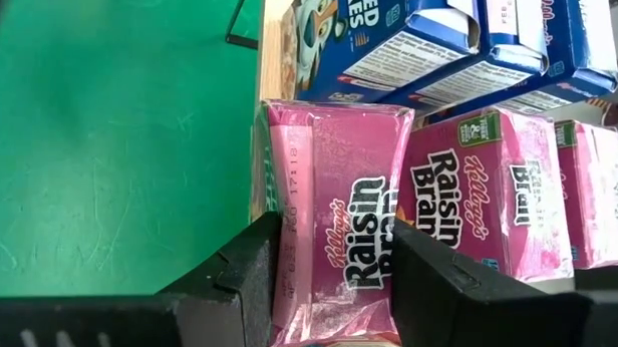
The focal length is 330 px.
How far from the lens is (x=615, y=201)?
0.161 m

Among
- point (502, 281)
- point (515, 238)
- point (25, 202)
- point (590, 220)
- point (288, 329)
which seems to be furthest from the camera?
point (25, 202)

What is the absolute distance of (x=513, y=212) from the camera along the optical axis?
0.130 meters

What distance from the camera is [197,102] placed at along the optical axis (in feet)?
1.129

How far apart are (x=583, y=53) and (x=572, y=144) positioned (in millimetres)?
50

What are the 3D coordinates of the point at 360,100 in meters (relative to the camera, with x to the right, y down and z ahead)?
(0.030, -0.042, 0.191)

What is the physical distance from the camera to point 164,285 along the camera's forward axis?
30.9 centimetres

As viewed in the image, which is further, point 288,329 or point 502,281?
point 288,329

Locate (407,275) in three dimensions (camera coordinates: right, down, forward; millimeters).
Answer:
(24, 25, 80)

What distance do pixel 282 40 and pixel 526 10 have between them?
143 millimetres

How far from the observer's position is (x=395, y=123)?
9.0cm

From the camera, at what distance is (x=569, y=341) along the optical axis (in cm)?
3.8

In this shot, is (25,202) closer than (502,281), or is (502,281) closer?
(502,281)

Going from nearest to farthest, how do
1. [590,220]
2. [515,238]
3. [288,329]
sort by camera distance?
[288,329] < [515,238] < [590,220]

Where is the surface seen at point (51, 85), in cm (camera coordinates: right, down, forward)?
(-23.2, -7.9, 28.7)

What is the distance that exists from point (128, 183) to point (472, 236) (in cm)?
29.4

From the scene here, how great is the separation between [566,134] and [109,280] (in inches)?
13.84

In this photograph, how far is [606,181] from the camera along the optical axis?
16.0 cm

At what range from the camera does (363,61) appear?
0.481 feet

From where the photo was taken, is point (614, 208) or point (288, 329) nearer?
point (288, 329)

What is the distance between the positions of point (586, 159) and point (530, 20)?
0.235ft

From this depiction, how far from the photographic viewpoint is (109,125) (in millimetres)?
305

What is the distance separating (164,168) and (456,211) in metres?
0.275
